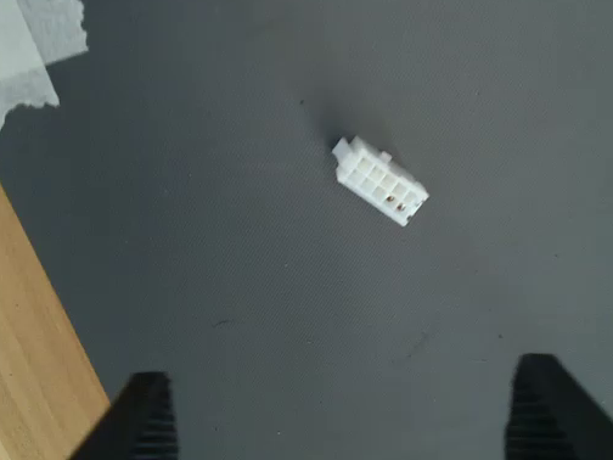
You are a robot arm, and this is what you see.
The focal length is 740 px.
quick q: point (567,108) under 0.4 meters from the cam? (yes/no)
Yes
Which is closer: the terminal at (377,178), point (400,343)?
The terminal at (377,178) is closer.
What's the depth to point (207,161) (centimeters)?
It's about 23.3 centimeters away.
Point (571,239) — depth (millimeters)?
About 243 millimeters.
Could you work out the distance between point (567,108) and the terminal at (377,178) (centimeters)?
Straight line: 6.6 centimeters.
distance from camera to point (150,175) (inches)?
About 9.2 inches from the camera.
